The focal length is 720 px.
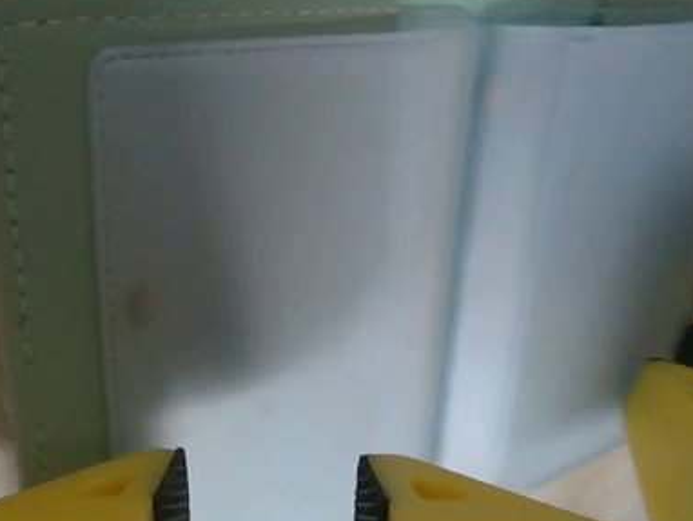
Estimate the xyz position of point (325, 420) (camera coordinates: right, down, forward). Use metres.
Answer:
(-0.004, 0.026, 0.117)

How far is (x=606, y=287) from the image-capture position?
0.485ft

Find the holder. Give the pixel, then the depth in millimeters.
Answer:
[37, 236], 82 millimeters

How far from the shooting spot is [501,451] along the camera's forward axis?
0.15 m

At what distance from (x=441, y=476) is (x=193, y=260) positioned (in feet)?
0.13

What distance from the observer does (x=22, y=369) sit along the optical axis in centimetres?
8.7

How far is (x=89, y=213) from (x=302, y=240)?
0.100 ft

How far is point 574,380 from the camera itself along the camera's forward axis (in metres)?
0.15

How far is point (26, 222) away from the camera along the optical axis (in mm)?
80

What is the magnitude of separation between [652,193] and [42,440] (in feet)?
0.39

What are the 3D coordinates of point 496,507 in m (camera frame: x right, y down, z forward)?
(0.015, 0.026, 0.078)

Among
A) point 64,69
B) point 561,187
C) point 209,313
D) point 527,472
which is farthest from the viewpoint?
point 527,472

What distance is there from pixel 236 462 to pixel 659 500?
86mm

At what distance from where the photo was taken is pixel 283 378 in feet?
0.35

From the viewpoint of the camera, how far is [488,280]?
5.05 inches

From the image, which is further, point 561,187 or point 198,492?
point 561,187

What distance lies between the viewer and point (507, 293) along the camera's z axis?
132 mm

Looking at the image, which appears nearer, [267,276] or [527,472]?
[267,276]
